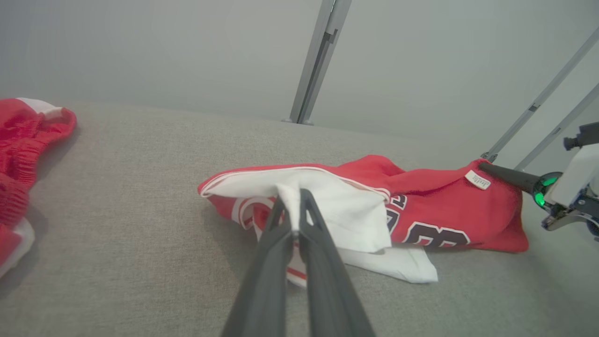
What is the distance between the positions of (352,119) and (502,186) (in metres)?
0.48

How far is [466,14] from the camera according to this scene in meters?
0.60

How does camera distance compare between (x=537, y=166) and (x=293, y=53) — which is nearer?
(x=293, y=53)

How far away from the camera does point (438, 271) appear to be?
0.24 m

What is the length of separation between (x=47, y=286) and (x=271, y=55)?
21.16 inches

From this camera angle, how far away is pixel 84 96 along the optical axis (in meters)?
0.47

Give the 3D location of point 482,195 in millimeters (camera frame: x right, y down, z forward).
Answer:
(241, 42, 293)

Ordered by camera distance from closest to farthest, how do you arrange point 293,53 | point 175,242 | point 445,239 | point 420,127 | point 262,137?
point 175,242 < point 445,239 < point 262,137 < point 293,53 < point 420,127

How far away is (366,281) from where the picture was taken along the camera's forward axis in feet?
0.66

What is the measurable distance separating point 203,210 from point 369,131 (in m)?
0.68

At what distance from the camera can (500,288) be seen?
248 millimetres

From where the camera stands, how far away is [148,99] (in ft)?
1.71

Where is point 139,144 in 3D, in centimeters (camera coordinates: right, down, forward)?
(-17.9, -2.1, 25.5)

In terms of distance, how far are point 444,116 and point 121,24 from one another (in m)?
0.96

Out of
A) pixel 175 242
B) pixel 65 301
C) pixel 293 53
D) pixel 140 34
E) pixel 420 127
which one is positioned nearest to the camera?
pixel 65 301

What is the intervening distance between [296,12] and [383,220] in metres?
0.51

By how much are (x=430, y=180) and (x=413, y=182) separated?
3.1cm

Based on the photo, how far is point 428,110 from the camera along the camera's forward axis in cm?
78.7

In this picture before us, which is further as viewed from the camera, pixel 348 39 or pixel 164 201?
pixel 348 39

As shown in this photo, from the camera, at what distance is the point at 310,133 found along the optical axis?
0.39 metres

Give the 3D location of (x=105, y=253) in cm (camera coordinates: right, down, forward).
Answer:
(-13.7, 6.4, 15.7)

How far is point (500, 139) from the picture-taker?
0.97 metres

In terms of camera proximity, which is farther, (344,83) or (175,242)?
(344,83)
